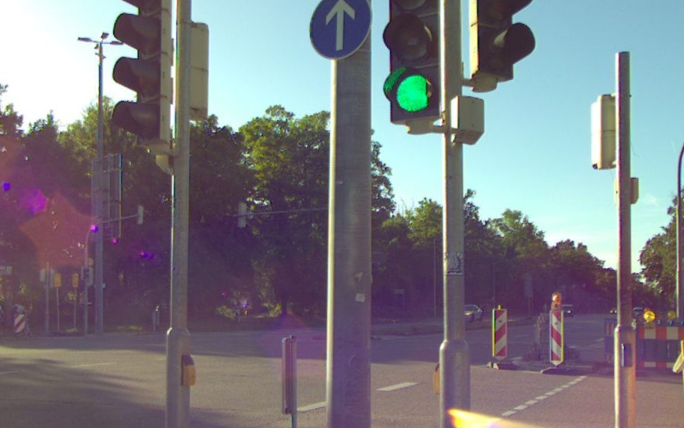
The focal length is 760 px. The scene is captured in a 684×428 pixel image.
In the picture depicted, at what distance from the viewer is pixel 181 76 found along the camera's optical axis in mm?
4976

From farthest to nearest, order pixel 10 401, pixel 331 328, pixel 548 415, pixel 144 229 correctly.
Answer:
pixel 144 229, pixel 548 415, pixel 10 401, pixel 331 328

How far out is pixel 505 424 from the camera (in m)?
8.78

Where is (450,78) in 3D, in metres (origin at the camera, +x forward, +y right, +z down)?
(4.41, 0.57, -0.70)

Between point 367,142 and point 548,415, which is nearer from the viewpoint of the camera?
point 367,142

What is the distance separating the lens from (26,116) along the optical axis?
49.4 metres

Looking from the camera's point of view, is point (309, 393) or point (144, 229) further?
point (144, 229)

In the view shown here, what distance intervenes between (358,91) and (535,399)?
626 cm

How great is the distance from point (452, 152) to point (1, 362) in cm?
1254

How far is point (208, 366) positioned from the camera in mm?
14534

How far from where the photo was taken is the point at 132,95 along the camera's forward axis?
4.76 m

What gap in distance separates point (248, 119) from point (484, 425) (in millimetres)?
67013

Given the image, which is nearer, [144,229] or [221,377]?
[221,377]

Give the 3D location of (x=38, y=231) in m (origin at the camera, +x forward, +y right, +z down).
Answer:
(47.89, -20.10, 0.97)

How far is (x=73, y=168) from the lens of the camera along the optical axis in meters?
51.0

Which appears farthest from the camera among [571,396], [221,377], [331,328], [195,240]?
[195,240]

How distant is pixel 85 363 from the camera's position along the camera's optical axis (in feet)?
47.6

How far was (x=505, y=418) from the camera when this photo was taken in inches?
365

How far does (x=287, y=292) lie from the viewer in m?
73.4

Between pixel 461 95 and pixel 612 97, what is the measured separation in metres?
3.42

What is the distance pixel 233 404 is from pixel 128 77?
5.78 metres

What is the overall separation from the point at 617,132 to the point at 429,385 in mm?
3758

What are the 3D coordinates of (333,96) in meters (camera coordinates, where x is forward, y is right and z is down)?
(6.84, -0.10, -0.99)
